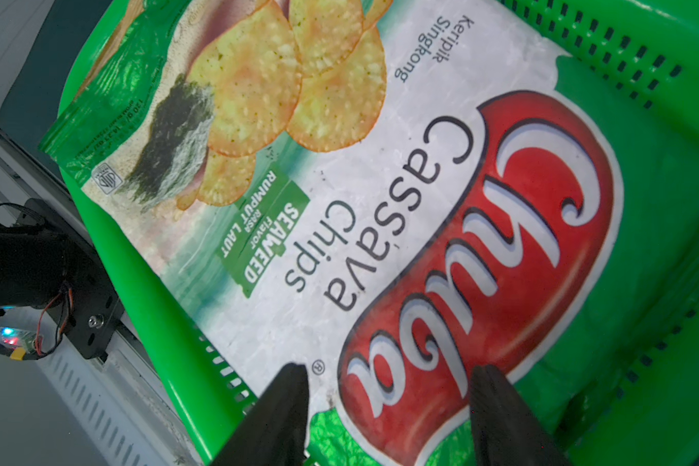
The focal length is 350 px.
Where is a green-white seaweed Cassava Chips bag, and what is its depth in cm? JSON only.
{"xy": [403, 206], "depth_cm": 14.0}
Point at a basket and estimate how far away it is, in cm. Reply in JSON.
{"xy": [685, 52], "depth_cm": 13.7}
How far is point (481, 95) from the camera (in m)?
0.14
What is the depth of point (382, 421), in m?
0.13
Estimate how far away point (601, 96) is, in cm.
13.1
